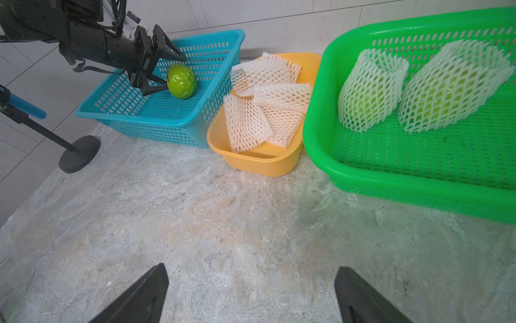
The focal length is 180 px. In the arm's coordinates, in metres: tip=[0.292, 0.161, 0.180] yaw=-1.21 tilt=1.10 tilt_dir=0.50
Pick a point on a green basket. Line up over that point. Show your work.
Green basket: pixel (448, 168)
Where the gripper would land: (287, 294)
Gap right in the picture ≈ 0.232 m
Gap up in the picture ≈ 0.130 m
Picture right, in the arm's axes = (cos(yaw), sin(yaw)) = (cos(-1.21), sin(-1.21)) = (0.353, -0.936)
Picture up, in the arm's axes = (-sin(yaw), cos(yaw)) = (0.936, 0.353)
Move = gap right × picture right + gap up × picture up = 0.232 × (0.353, -0.936) + 0.130 × (0.936, 0.353) = (0.204, -0.171) m
New position = tip + move = (0.292, 0.161) + (0.204, -0.171) = (0.496, -0.010) m
Distance to move = √(0.204² + (-0.171)²) = 0.266 m
Already lined up (within 0.02 m)? 0.266 ≥ 0.02, so no
